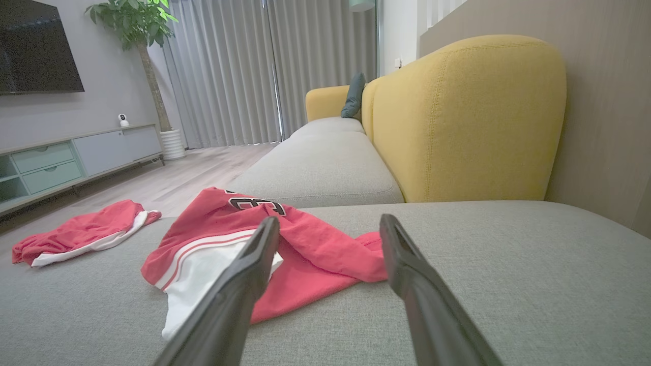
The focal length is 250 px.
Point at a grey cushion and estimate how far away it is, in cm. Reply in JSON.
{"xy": [322, 171], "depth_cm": 78.4}
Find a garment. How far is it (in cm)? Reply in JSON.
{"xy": [93, 232], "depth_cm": 46.2}
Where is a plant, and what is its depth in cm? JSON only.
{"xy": [136, 18], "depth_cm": 261.2}
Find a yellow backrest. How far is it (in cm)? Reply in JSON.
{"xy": [469, 105], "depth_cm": 51.7}
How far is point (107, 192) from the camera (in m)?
2.16
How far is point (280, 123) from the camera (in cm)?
380.9
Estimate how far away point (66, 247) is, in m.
0.41
